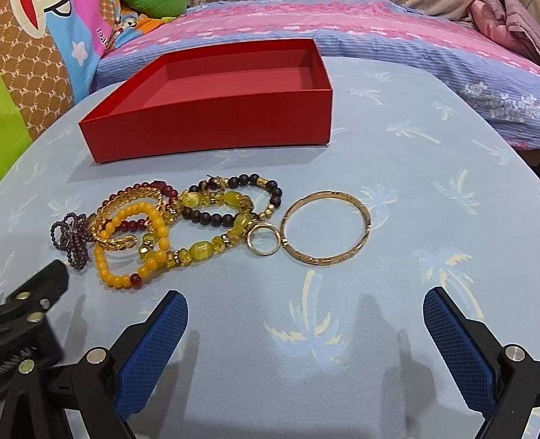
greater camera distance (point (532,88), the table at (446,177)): Point (532,88).
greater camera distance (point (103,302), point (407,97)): Point (407,97).
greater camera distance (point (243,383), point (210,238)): Point (210,238).
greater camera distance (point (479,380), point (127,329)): Point (127,329).
